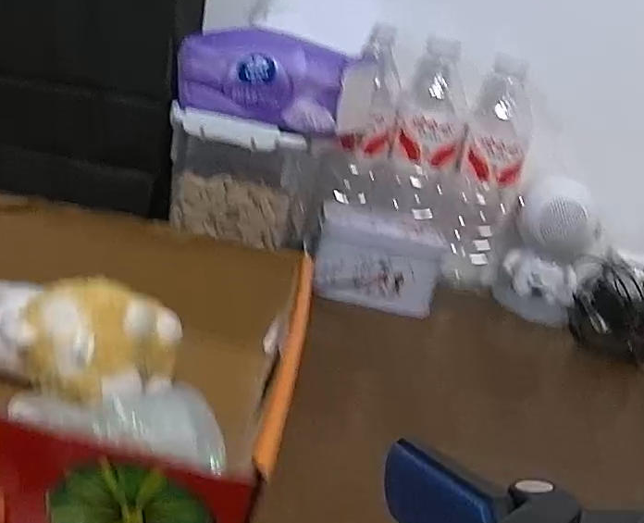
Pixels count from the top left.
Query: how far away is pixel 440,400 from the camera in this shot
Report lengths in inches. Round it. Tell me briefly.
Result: About 17 inches.
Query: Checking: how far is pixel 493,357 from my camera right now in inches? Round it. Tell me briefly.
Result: It's about 21 inches away.
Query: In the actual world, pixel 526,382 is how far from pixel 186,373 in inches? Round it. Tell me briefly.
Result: Best guess: 10 inches.
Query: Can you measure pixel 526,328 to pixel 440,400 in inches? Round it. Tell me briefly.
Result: Close to 8 inches.
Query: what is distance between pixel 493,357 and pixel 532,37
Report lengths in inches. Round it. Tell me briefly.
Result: Around 12 inches.
